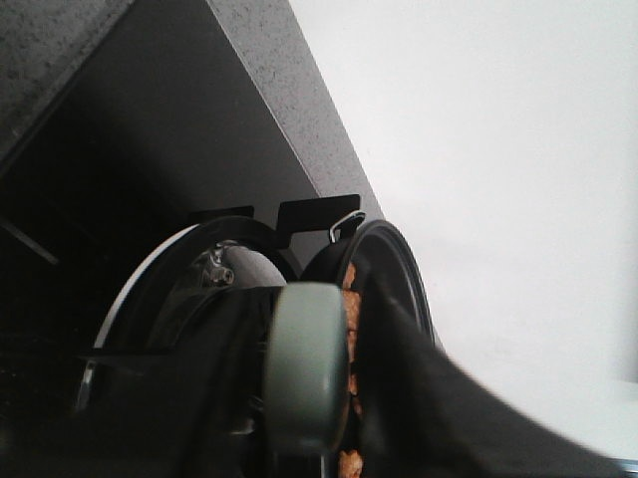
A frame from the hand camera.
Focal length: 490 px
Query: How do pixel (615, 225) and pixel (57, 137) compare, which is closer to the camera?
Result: pixel (57, 137)
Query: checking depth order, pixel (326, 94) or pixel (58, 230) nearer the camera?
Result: pixel (58, 230)
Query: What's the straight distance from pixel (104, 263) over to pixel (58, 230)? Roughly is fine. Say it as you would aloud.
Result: twenty-three millimetres
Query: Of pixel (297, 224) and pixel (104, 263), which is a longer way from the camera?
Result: pixel (297, 224)
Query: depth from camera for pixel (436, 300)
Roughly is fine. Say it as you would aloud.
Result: six hundred sixty-three millimetres
